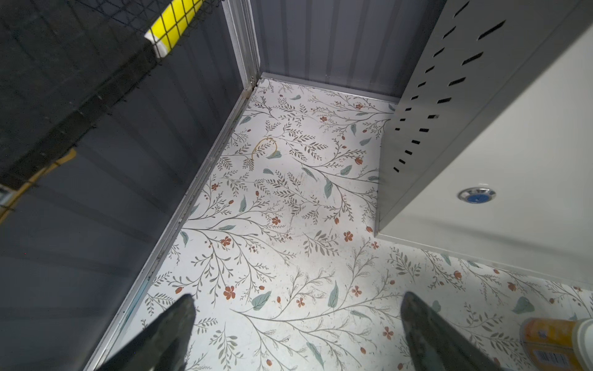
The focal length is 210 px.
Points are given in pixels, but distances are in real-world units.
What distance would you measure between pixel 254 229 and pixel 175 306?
285 millimetres

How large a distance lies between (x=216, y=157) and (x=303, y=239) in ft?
0.809

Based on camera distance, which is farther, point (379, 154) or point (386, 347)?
point (379, 154)

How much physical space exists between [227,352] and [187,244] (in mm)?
166

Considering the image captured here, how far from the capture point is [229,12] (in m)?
0.450

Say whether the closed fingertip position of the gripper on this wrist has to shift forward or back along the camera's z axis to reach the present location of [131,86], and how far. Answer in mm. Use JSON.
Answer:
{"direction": "forward", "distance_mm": 43}

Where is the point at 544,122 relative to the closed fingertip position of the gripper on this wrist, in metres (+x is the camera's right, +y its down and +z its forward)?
(0.150, -0.086, 0.031)

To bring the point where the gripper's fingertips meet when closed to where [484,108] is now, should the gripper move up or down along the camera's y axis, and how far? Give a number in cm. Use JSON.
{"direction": "up", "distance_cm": 10.0}

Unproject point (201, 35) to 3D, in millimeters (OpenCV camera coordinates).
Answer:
(-180, -266, 393)

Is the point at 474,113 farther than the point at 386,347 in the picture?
No

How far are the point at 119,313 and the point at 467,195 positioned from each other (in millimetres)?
497

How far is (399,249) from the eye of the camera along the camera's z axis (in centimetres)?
34.6

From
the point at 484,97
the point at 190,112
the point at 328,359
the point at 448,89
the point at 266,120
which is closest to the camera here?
the point at 484,97

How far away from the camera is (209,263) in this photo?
0.340m

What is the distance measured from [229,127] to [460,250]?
1.688 feet

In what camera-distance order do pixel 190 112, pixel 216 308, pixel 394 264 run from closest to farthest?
pixel 216 308 < pixel 394 264 < pixel 190 112

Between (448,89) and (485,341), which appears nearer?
(448,89)

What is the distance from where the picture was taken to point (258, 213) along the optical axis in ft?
1.239

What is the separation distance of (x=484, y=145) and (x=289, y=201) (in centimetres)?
28.6

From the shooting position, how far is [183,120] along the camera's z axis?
1.293ft

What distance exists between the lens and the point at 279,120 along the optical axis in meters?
0.479

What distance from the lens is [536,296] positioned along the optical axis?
31.1 centimetres

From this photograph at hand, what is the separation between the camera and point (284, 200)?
0.388m

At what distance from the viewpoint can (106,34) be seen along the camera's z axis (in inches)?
5.07

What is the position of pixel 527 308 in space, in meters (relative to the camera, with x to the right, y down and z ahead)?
(0.337, 0.168, 0.304)

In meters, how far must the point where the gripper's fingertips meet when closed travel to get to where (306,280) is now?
0.249

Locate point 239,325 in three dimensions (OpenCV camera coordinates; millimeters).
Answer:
(-83, 189, 301)
